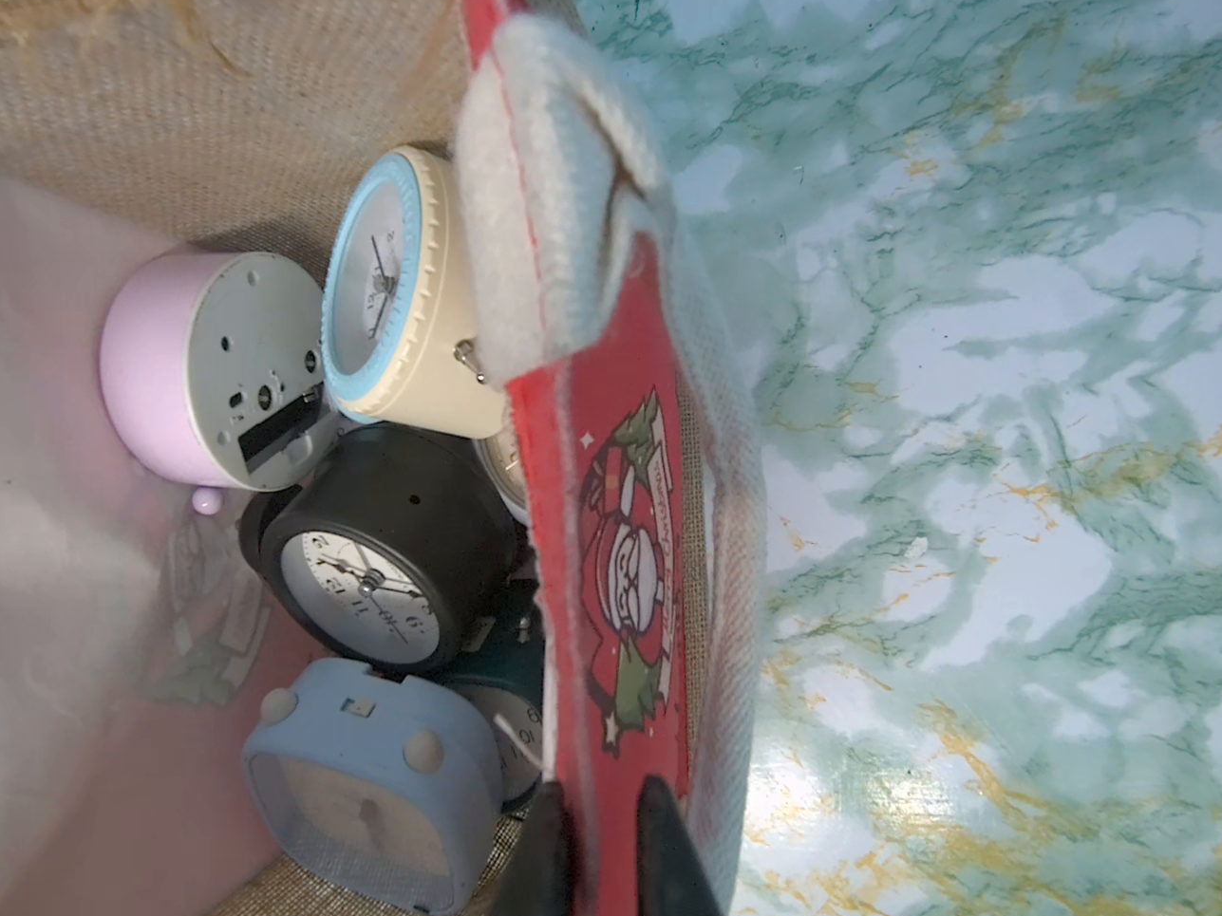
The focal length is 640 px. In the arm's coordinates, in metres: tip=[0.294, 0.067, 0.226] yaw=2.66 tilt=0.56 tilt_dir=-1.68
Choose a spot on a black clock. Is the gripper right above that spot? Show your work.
Black clock: at (385, 555)
Spot straight below the gripper: (675, 598)
Error right in the image ~ -0.093 m
Error up in the image ~ 0.026 m
Image right, in the arm's axes = (cos(yaw), sin(yaw)) = (cos(2.66), sin(2.66)) = (-0.886, 0.463)
Image up, in the arm's axes = (-sin(yaw), cos(yaw)) = (-0.463, -0.886)
Move = error right * image right + error up * image up = -0.093 * (-0.886, 0.463) + 0.026 * (-0.463, -0.886) = (0.070, -0.066) m
New position = tip + move = (0.294, 0.067) + (0.070, -0.066) = (0.364, 0.001) m
Distance to move = sqrt(0.070**2 + (-0.066)**2) = 0.096 m
Lined up (within 0.02 m)? 0.096 >= 0.02, so no
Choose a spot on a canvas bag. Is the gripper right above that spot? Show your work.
Canvas bag: at (119, 57)
Spot straight below the gripper: (675, 598)
Error right in the image ~ -0.098 m
Error up in the image ~ 0.128 m
Image right, in the arm's axes = (cos(yaw), sin(yaw)) = (cos(2.66), sin(2.66)) = (-0.886, 0.463)
Image up, in the arm's axes = (-sin(yaw), cos(yaw)) = (-0.463, -0.886)
Move = error right * image right + error up * image up = -0.098 * (-0.886, 0.463) + 0.128 * (-0.463, -0.886) = (0.028, -0.159) m
New position = tip + move = (0.294, 0.067) + (0.028, -0.159) = (0.322, -0.092) m
Distance to move = sqrt(0.028**2 + (-0.159)**2) = 0.161 m
Lined up (within 0.02 m)? 0.161 >= 0.02, so no
